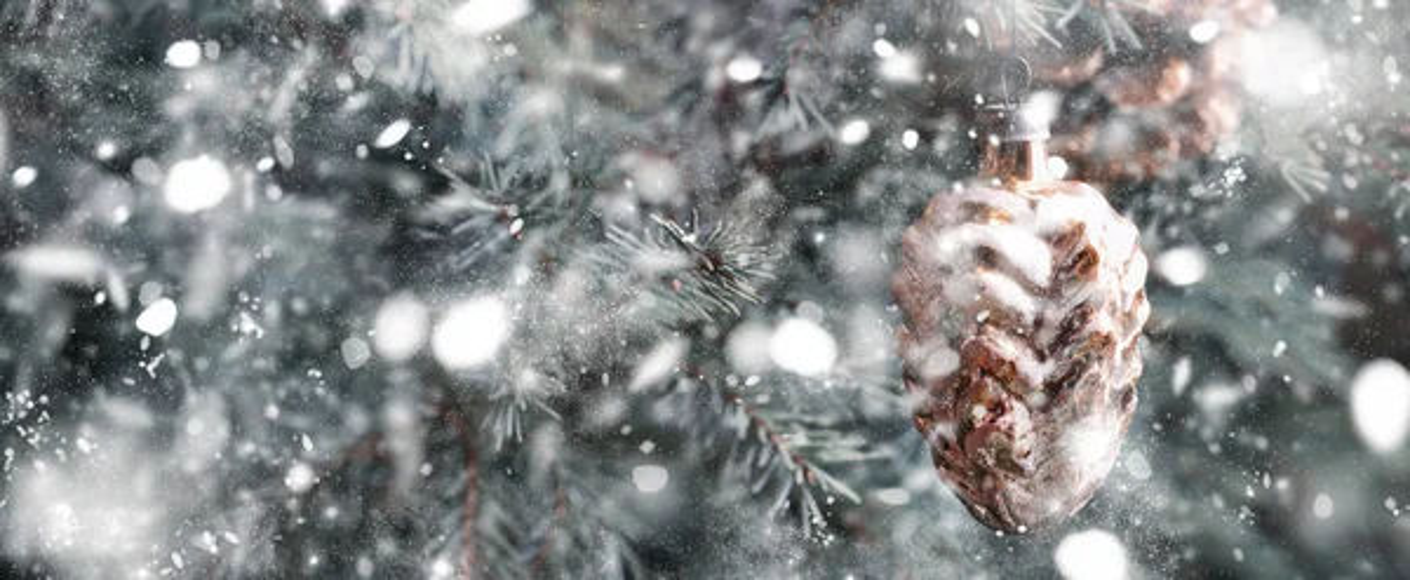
Prompt: depth of the point at [551, 318]
Measure in millimetres. Number only.
Response: 417

Prompt: Check whether the distance from the camera to the pine cone ornament at [1021, 334] is below 800 mm. Return a boolean.
Response: True

Prompt: I want to know how far the point at [551, 318] is from the pine cone ornament at [1021, 334]. Measure in millimetres. Number only.
Response: 123

Prompt: What's nearer the camera in this picture, the point at [934, 301] or the point at [229, 473]?
Response: point at [934, 301]

Prompt: please estimate depth for the point at [74, 151]
Measure in millimetres. Number only.
Response: 416

